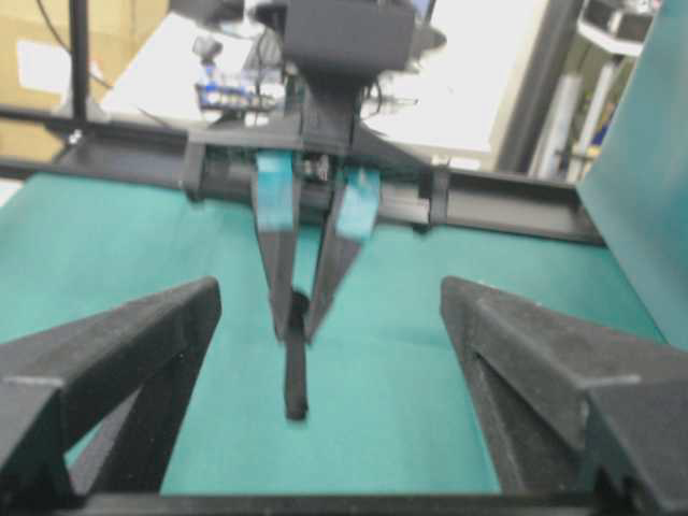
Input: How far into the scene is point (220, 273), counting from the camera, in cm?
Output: 67.4 centimeters.
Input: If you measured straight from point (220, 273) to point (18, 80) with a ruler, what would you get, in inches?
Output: approx 77.2 inches
